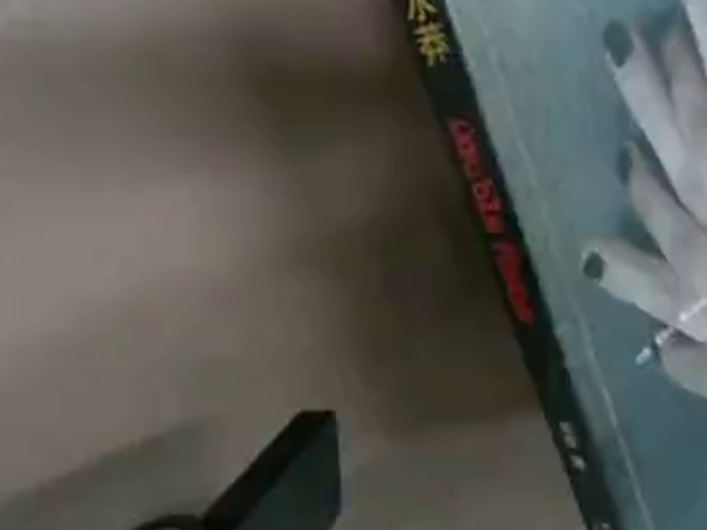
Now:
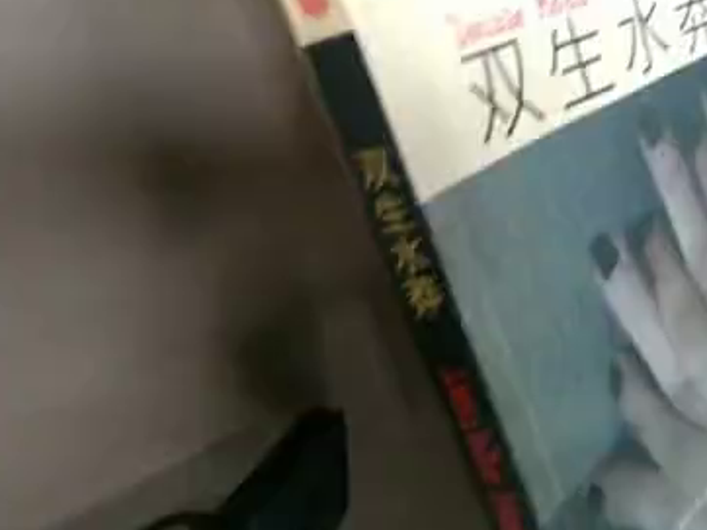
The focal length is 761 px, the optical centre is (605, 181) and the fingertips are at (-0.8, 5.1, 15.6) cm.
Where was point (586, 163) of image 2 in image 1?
out of view
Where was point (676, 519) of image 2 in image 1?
[679, 309]
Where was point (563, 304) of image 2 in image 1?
[572, 81]
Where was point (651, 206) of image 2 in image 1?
[671, 6]
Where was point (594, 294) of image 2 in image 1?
[605, 79]
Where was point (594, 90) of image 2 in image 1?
out of view
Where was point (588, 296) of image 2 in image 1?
[599, 79]
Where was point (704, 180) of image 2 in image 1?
out of view
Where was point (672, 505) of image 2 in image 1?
[676, 295]
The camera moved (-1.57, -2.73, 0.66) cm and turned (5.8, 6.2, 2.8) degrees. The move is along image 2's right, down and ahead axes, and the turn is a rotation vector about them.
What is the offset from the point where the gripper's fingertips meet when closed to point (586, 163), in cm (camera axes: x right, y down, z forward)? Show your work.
Same point in image 1: out of view, so can't triangulate
Estimated depth ~ 15.2 cm
Right of the camera = (x - centre x) * depth / focal length = (586 - 605) * 15.2 / 761 = -0.4 cm
Down from the camera = (y - centre y) * depth / focal length = (163 - 181) * 15.2 / 761 = -0.4 cm
Offset = (right, down, depth) - fingertips = (-0.4, -0.4, 15.2) - (-0.8, 5.1, 15.6) = (0.4, -5.5, -0.4) cm
Between the fingers? no
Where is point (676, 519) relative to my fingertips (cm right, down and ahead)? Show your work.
Same point in image 1: (679, 309)
Lens distortion: small
Corrected for the turn = (679, 309) rotated by (-5.8, -6.2, -2.8) degrees = (605, 387)
Parallax in y = 387 - 519 = -132 px
Pixels from centre = 387 - 181 = 206 px
Depth = (focal length * move down - pixels from centre * move ahead) / parallax = (761 * (-2.73) - 206 * 0.66) / (-132) = (-2077.53 - 135.96) / (-132) = -2213.49 / (-132) = 16.8 cm
Right of the camera = (x - centre x) * depth / focal length = (676 - 605) * 16.8 / 761 = 1.6 cm
Down from the camera = (y - centre y) * depth / focal length = (519 - 181) * 16.8 / 761 = 7.5 cm
Offset = (right, down, depth) - fingertips = (1.6, 7.5, 16.8) - (-0.8, 5.1, 15.6) = (2.4, 2.4, 1.2) cm
Between the fingers? no
